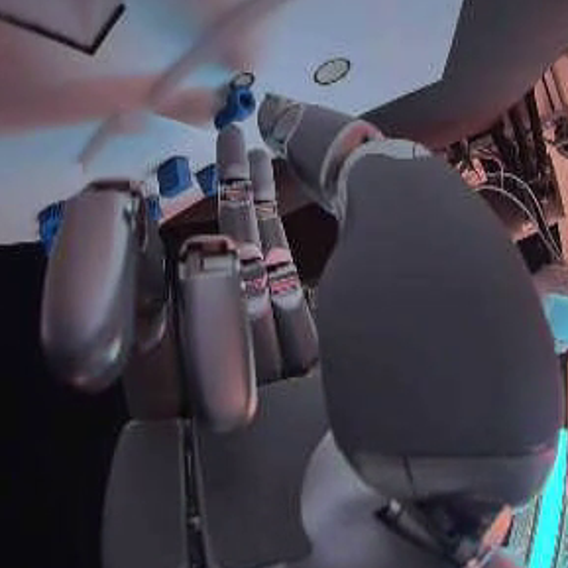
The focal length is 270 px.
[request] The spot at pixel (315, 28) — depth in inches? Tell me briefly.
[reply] It's about 3.6 inches away.
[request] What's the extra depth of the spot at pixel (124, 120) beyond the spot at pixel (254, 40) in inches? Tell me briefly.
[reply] Depth difference is 1.0 inches.
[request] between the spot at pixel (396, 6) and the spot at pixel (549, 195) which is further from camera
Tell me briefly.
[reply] The spot at pixel (549, 195), it's more distant.
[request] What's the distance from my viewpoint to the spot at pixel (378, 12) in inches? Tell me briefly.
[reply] Maybe 3.5 inches.
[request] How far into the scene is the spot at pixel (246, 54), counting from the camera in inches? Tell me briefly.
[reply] Roughly 3.7 inches.
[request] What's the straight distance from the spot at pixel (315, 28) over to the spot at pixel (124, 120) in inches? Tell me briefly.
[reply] 4.0 inches or so.
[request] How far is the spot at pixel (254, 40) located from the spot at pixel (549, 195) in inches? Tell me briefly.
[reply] Just about 26.2 inches.
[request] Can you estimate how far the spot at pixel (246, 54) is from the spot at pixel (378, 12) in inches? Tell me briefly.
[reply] It's about 2.5 inches.
